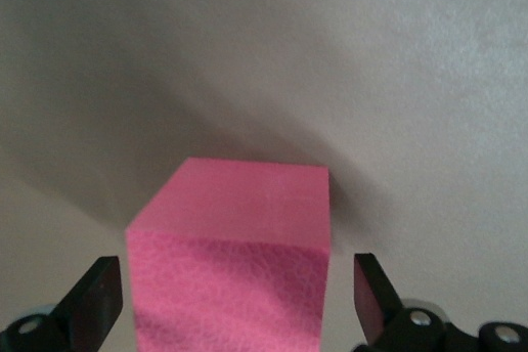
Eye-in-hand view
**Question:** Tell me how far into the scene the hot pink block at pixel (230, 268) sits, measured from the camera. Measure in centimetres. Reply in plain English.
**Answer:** Along the camera's viewing axis, the hot pink block at pixel (230, 268) is 11.5 centimeters out.

